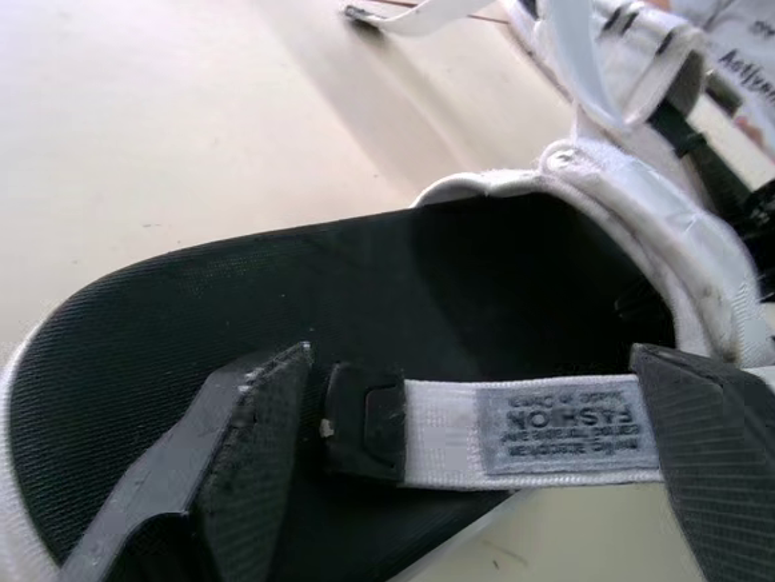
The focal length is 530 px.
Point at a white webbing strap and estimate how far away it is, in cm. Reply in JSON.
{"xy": [576, 430], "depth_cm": 10.5}
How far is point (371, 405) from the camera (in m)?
0.10
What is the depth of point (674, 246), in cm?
11.9
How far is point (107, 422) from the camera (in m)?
0.09
